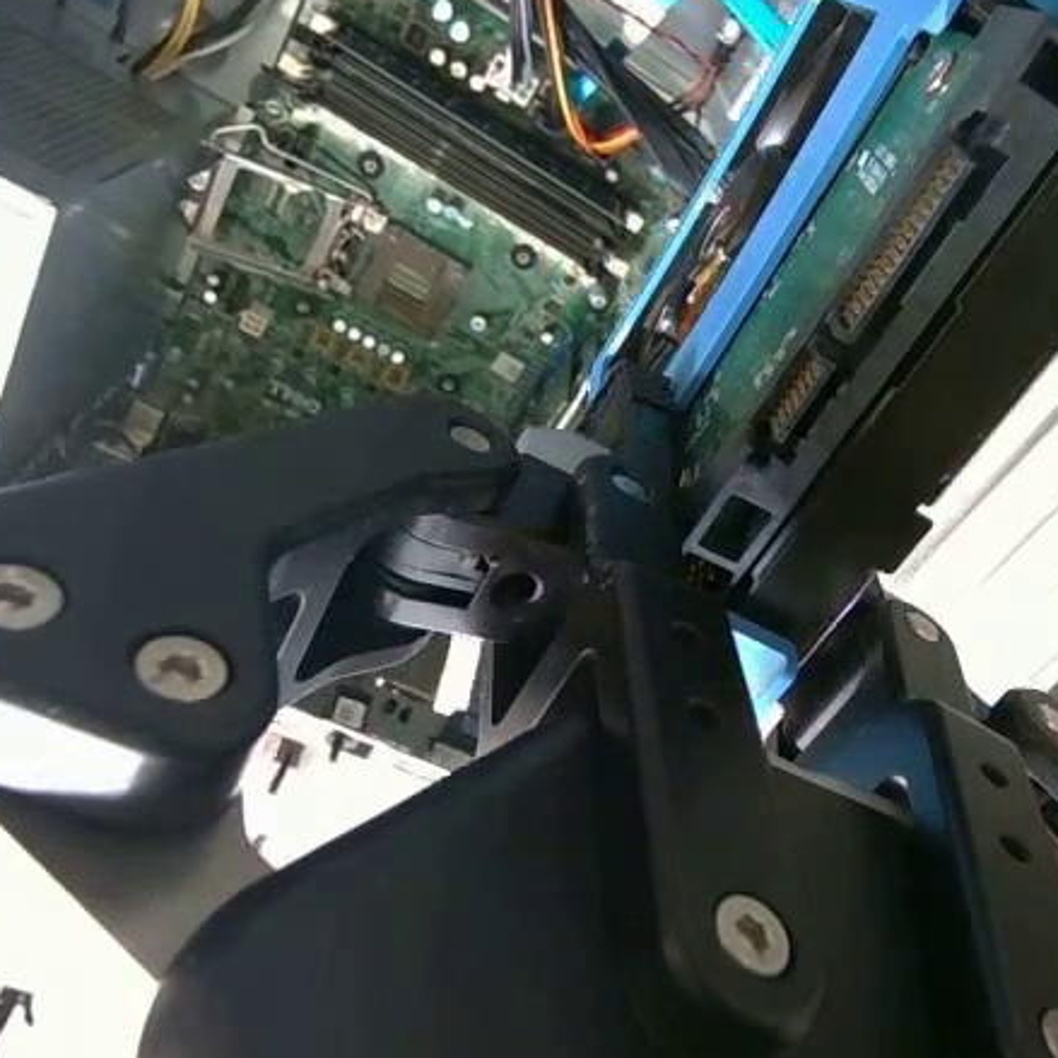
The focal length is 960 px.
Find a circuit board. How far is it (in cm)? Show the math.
Location: (820, 266)
Edges: (684, 486), (966, 40)
Apparent size = √((966 − 684)² + (486 − 40)²) = 528 px
Physical size ≈ 6.3 cm
Depth = focal length × physical size / apparent size = 960 × 6.3 / 528 = 11.5 cm
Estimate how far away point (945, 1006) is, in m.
0.073
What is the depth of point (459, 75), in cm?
37.9
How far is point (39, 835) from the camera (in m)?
0.061
